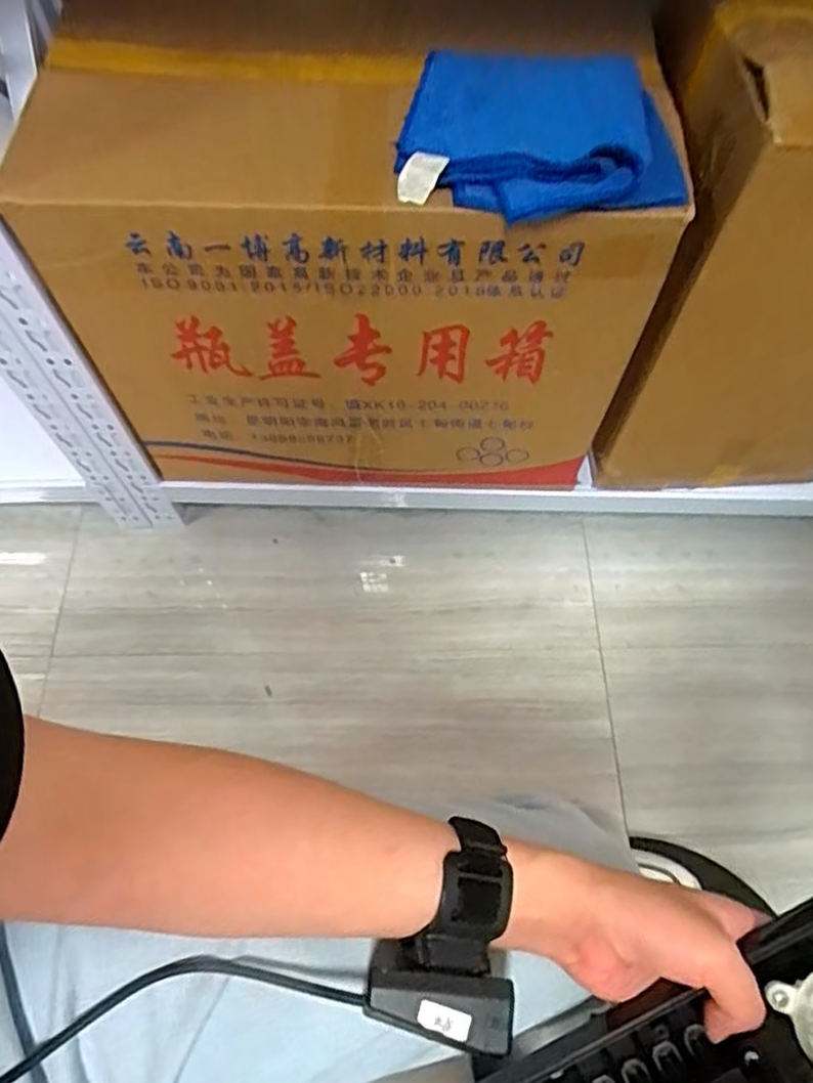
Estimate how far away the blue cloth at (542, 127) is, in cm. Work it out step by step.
Edges: (395, 146), (678, 153)
True size ≈ 23.2 cm
Size in pixels = √((678 − 395)² + (153 − 146)²) = 283 px
Focal length ≈ 690 px
Depth = focal length × true size ÷ size in pixels = 690 × 23.2 ÷ 283 = 56.6 cm
